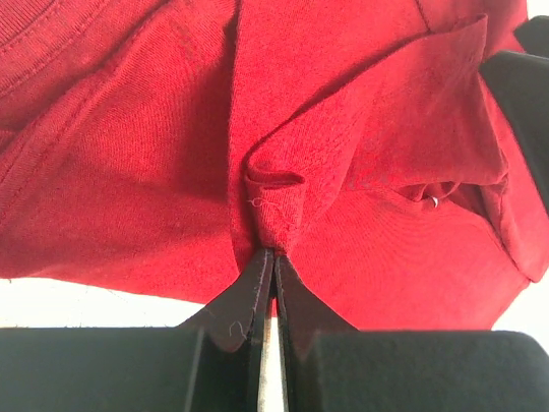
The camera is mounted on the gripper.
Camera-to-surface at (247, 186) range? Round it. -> 0.14 m.
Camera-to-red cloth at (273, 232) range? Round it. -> 0.14 m.
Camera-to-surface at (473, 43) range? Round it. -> 0.20 m.
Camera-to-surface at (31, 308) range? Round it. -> 0.16 m.
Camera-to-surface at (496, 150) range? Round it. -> 0.24 m.
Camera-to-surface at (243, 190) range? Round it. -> 0.14 m.
